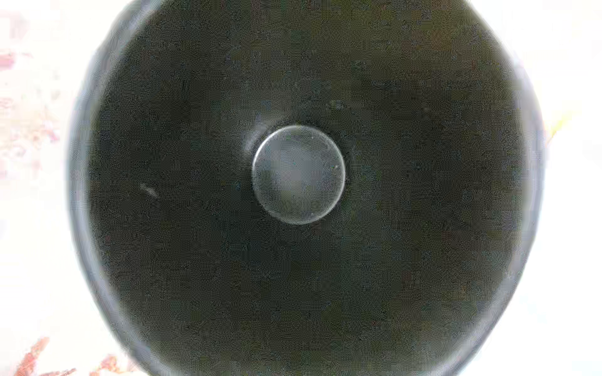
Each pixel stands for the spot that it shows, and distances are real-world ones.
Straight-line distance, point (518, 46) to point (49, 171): 32.3 centimetres.
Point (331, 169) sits 13.8 centimetres from the camera.
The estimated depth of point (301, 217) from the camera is 14.0 centimetres.
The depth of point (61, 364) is 14.9 centimetres.
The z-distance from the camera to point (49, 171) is 13.8 centimetres.
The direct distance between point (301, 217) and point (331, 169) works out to 3.5 centimetres.
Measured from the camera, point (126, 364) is 15.1 centimetres away.
